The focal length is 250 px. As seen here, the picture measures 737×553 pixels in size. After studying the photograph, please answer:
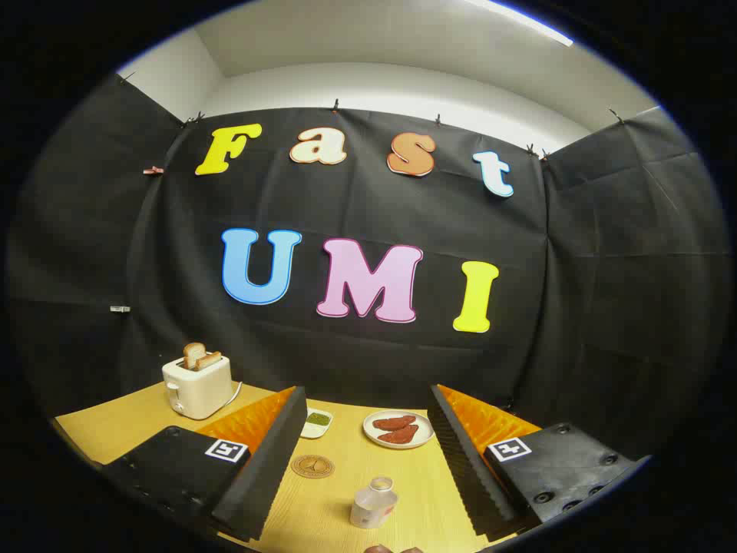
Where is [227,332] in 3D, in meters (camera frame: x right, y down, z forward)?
(-0.536, 0.236, 0.827)

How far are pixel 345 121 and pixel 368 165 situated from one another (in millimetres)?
319

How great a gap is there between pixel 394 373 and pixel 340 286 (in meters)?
0.405

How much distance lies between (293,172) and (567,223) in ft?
3.862

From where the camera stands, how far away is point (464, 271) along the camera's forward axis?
87.6 cm

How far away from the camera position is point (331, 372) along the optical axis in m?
0.825

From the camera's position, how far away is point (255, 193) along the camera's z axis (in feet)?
2.914

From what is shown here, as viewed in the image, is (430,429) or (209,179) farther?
(209,179)

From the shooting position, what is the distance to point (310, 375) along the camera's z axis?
0.821m

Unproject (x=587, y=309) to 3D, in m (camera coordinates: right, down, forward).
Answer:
(0.811, 0.130, 0.658)

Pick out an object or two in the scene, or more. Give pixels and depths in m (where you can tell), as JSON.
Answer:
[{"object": "coaster", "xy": [312, 466], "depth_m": 0.360}, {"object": "plate", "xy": [398, 429], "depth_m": 0.558}, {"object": "toaster", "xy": [198, 385], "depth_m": 0.457}, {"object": "bottle", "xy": [374, 503]}, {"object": "small dish", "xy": [318, 422], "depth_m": 0.550}, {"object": "table", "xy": [113, 422]}]

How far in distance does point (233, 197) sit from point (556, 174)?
1480 mm

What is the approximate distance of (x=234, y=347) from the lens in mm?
822

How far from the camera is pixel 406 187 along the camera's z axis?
2.978ft

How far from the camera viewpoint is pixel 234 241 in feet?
2.836

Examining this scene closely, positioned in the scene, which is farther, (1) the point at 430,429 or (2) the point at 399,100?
(2) the point at 399,100

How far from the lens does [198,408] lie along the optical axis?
17.36 inches

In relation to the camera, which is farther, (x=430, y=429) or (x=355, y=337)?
(x=355, y=337)
